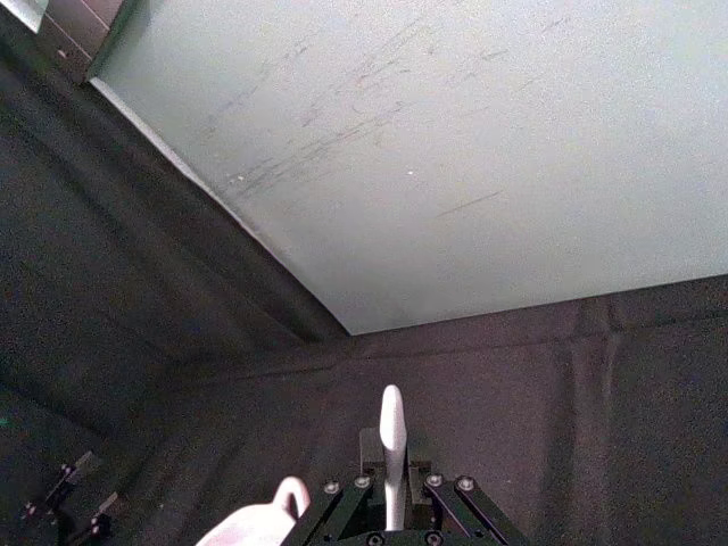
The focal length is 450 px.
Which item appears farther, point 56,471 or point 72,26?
point 56,471

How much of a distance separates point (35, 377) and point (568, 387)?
88.6cm

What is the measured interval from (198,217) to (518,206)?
24.41 inches

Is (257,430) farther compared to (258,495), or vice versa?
(257,430)

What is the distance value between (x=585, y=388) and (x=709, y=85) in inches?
16.26

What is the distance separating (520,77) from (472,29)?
85 mm

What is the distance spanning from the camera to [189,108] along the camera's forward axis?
2.595 ft

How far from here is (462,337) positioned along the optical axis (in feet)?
1.38

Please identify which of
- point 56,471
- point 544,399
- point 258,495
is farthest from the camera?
point 56,471

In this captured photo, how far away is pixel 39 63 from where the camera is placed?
0.77 metres

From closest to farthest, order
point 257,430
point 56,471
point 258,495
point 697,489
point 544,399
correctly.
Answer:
point 697,489 < point 544,399 < point 258,495 < point 257,430 < point 56,471

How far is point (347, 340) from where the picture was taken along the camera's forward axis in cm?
54.5

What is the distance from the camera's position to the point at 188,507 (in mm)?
517

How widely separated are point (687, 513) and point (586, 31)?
48.5cm

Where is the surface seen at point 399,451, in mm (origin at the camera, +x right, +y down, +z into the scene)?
(12, 57, 144)

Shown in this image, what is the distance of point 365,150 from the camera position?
2.365ft

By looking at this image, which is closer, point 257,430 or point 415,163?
point 257,430

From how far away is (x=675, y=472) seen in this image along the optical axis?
0.808 feet

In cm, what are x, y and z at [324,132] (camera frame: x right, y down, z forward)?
(-6.2, -22.9, 72.4)

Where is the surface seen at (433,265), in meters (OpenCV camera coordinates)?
(0.134, -0.016, 0.850)

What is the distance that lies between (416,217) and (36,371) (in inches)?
28.98

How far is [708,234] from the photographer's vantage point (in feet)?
2.03

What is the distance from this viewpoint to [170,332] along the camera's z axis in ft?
3.09
